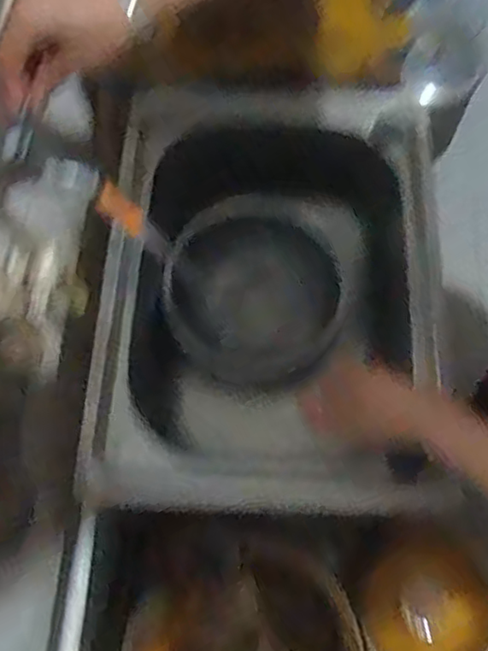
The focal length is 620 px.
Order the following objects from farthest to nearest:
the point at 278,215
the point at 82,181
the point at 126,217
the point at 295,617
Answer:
the point at 295,617
the point at 278,215
the point at 126,217
the point at 82,181

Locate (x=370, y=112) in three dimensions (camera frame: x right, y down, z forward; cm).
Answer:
(15.4, -26.1, 74.0)

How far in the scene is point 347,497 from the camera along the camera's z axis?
22.51 inches

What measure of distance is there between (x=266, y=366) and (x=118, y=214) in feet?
0.82

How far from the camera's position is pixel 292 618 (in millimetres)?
1113

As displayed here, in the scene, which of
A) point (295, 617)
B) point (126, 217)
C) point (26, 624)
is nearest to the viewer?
point (126, 217)

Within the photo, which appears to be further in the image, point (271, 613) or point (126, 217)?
point (271, 613)

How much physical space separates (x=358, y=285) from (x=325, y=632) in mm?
650

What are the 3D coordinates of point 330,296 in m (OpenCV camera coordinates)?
(0.110, -0.038, 0.789)

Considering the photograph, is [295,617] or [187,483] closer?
[187,483]

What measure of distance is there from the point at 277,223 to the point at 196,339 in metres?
0.19

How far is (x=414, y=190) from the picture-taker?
0.69 meters

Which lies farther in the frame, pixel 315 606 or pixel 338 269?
pixel 315 606

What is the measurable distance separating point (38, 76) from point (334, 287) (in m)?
0.44

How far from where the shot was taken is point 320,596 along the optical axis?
1.13 metres

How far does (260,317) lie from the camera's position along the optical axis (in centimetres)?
77.2

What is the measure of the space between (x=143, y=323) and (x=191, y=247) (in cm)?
11.5

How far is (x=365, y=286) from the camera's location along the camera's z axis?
0.80 meters

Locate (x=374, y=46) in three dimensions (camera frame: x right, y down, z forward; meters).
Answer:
(0.151, -0.323, 0.697)

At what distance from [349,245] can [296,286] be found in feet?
0.30

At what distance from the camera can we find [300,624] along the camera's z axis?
3.630 feet

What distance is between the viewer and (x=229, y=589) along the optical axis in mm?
1128

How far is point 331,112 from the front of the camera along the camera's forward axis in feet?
2.44
